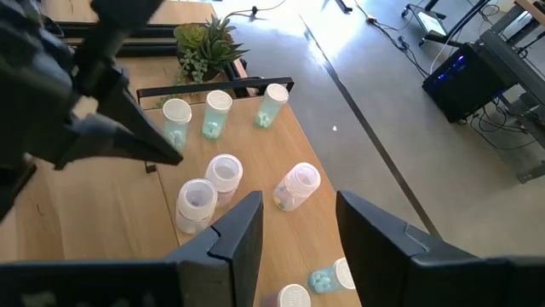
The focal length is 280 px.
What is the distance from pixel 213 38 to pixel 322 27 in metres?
2.287

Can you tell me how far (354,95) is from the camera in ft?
7.120

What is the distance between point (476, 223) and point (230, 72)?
209.4 centimetres

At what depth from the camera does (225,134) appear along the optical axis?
34.5 cm

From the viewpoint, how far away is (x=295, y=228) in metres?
0.315

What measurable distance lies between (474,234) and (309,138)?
1.292 m

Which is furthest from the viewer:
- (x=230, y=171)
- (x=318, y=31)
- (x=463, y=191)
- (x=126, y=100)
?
(x=318, y=31)

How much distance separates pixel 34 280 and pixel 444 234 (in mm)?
2098

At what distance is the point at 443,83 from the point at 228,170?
2.720 metres

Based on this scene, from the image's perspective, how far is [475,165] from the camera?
2.241 meters

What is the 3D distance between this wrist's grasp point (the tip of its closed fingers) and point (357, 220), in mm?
29

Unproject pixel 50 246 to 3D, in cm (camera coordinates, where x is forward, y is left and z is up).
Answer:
(34.4, 28.7, -11.6)

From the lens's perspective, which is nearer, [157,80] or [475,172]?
[157,80]

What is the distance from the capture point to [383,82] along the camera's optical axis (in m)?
2.399

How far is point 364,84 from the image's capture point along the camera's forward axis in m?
2.281

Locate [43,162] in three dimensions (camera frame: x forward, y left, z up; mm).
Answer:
(386, 331, -12)

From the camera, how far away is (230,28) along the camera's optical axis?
0.524 m

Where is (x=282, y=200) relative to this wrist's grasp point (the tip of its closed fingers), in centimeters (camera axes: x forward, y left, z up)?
(19.9, 0.5, -3.3)

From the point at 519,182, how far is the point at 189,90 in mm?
2986

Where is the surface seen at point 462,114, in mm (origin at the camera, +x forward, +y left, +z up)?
(2363, -1600, 341)

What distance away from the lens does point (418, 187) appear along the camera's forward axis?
74.42 inches

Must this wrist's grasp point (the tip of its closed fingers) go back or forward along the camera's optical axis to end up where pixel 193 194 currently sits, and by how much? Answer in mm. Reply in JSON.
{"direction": "forward", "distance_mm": 121}

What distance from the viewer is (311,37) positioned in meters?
2.371

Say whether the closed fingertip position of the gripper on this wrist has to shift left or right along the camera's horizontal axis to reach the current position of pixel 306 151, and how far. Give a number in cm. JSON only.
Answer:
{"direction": "right", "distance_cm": 2.9}

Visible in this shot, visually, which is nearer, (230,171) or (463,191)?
(230,171)

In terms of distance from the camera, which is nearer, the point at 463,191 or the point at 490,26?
the point at 463,191

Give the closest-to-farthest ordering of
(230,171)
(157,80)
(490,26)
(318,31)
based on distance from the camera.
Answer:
(230,171)
(157,80)
(318,31)
(490,26)
